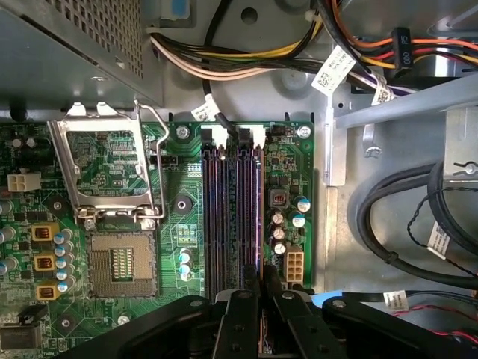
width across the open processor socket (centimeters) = 4.1
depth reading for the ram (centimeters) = 16.9
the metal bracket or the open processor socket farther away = open processor socket
